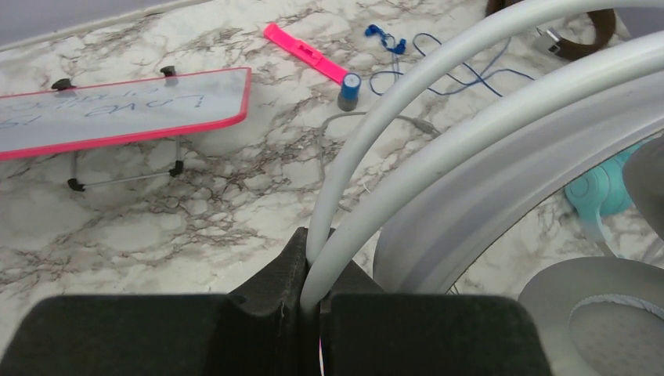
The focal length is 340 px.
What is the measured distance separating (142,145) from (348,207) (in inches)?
12.80

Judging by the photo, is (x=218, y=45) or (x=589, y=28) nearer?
(x=218, y=45)

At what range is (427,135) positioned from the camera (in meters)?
0.541

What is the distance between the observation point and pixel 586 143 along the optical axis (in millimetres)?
75

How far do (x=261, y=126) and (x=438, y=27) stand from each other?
35.6 cm

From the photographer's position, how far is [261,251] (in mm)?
481

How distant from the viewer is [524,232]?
51.4cm

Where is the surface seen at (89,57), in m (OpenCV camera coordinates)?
(-0.395, -0.216, 0.538)

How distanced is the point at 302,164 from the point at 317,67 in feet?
0.544

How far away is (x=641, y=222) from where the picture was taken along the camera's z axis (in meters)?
0.531

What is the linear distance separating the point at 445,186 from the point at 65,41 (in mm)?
692

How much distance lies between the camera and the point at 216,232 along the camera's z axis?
48.3 cm

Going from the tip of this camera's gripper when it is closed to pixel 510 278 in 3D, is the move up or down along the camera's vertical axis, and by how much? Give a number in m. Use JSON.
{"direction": "down", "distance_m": 0.108}

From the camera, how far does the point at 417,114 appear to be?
549 millimetres

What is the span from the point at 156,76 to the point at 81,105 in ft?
0.577

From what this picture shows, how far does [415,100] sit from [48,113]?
0.486 meters

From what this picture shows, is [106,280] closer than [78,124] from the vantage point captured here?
No

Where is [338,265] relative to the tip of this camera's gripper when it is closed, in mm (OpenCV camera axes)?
(8, -1, -65)

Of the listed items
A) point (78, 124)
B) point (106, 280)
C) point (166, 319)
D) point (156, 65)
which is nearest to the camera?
point (166, 319)

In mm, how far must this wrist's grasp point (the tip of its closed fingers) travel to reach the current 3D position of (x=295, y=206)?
354

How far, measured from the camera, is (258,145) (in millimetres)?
519

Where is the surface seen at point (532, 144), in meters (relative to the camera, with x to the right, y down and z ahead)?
(0.048, -0.012, 0.081)

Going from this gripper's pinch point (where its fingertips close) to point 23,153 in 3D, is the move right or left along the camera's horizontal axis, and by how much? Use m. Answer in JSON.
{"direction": "left", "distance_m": 0.225}

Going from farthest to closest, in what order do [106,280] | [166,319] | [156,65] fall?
1. [156,65]
2. [106,280]
3. [166,319]

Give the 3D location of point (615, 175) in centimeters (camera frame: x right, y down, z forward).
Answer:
(38.5, -2.2, 46.1)

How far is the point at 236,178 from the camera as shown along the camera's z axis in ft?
1.653

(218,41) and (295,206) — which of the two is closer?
(295,206)
